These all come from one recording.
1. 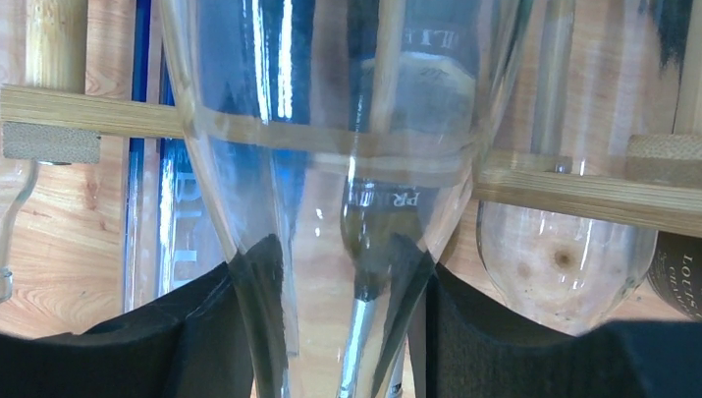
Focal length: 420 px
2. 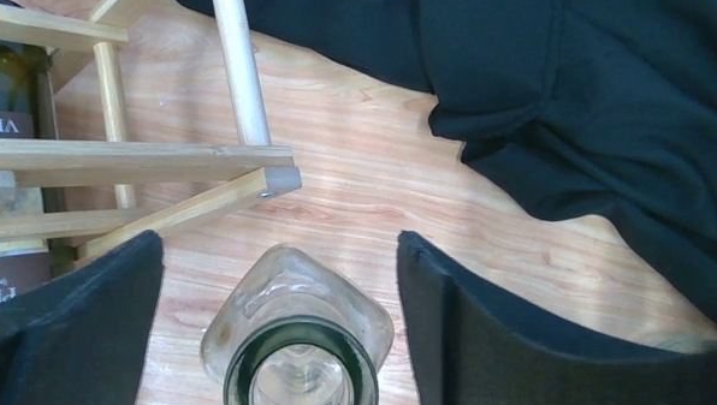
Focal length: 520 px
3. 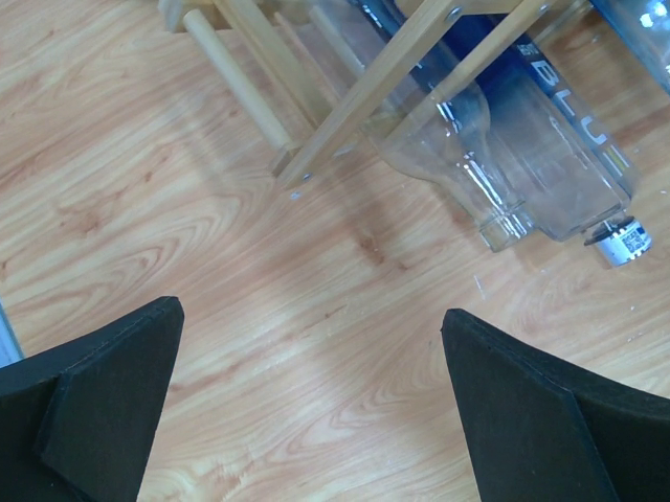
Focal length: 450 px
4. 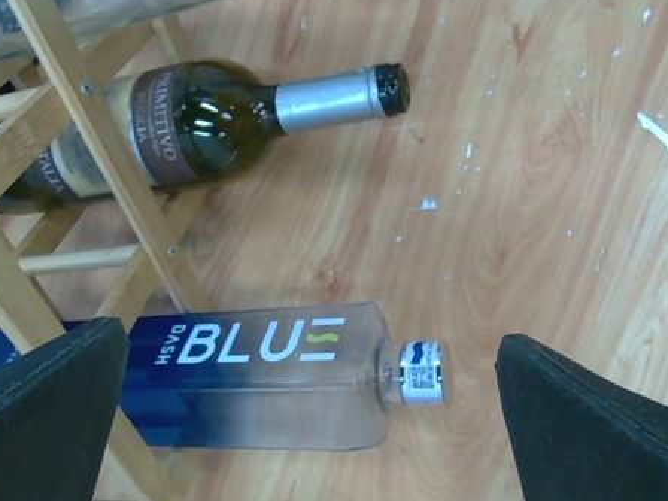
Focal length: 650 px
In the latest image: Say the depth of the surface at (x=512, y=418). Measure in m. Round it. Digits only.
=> 0.14
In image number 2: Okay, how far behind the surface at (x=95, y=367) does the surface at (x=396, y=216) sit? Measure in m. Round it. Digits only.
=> 0.27
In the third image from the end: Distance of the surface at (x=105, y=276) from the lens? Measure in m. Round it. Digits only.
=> 0.10
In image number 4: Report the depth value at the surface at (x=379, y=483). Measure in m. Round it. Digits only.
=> 0.41
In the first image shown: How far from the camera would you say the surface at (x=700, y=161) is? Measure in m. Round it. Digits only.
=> 0.07
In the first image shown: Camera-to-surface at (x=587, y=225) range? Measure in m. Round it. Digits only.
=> 0.15
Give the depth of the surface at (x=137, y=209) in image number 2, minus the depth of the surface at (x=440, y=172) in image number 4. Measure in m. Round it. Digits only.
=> -0.16
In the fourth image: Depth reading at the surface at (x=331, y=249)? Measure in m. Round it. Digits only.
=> 0.43
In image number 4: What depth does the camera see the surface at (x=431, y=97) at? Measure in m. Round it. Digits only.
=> 0.42
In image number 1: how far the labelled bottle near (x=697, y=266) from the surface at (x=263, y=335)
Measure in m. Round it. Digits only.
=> 0.22
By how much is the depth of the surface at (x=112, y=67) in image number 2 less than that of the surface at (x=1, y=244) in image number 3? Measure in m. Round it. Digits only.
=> 0.14
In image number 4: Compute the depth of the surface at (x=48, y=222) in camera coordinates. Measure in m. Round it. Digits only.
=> 0.44
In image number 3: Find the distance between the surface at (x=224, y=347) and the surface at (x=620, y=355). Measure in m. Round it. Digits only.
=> 0.33
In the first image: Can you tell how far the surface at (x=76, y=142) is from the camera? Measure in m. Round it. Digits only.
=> 0.10
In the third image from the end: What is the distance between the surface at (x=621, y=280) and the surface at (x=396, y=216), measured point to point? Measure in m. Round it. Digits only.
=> 0.16
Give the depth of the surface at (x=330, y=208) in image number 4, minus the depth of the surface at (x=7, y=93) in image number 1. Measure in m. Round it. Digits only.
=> 0.34
